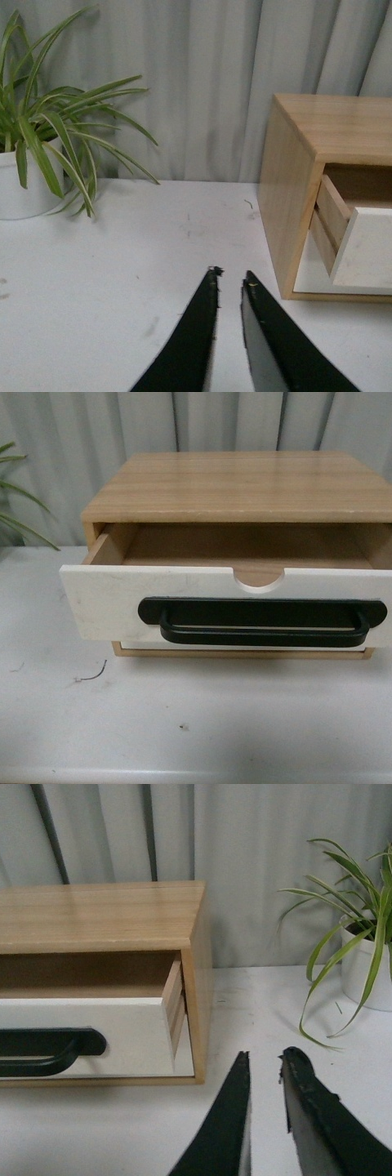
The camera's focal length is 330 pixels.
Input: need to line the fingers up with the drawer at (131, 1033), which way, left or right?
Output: left
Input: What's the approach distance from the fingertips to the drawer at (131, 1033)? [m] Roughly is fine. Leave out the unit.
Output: 0.14
